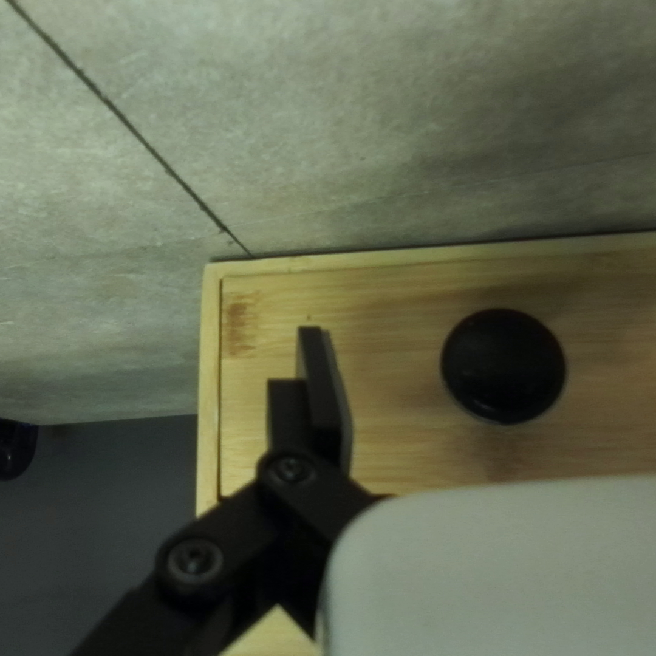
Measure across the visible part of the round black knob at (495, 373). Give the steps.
Actual size ≈ 3.0 cm
Opposite edges: (462, 406), (544, 325)
Apparent size = √((544 - 462)² + (406 - 325)²) = 115 px
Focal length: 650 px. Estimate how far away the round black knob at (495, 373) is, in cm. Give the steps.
Distance from the camera = focal length · actual size / apparent size = 650 · 3.0 / 115 = 17.0 cm
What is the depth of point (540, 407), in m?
0.167
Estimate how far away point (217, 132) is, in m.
0.151
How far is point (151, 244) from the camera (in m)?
0.206
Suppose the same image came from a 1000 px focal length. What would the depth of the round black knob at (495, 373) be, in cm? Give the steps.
Distance from the camera = focal length · actual size / apparent size = 1000 · 3.0 / 115 = 26.1 cm
